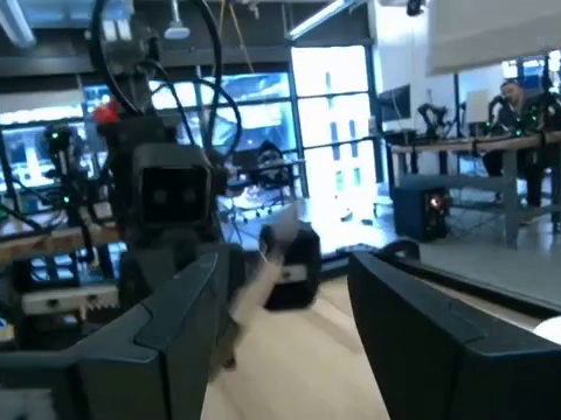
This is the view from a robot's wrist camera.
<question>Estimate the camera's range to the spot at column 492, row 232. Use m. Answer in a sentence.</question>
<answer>The distance from the camera to the spot at column 492, row 232 is 3.39 m.</answer>
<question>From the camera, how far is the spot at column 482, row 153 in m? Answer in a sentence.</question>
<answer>The distance from the camera to the spot at column 482, row 153 comes out to 3.16 m.</answer>
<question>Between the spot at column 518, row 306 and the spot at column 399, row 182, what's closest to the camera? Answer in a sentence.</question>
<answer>Between the spot at column 518, row 306 and the spot at column 399, row 182, the one more in the foreground is the spot at column 518, row 306.</answer>
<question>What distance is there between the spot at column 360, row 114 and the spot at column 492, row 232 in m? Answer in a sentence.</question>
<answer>distance from the spot at column 360, row 114 to the spot at column 492, row 232 is roughly 2.41 m</answer>
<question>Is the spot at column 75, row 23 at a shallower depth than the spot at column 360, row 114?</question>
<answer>yes</answer>
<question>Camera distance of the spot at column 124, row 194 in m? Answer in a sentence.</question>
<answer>The z-distance from the camera to the spot at column 124, row 194 is 0.27 m.</answer>
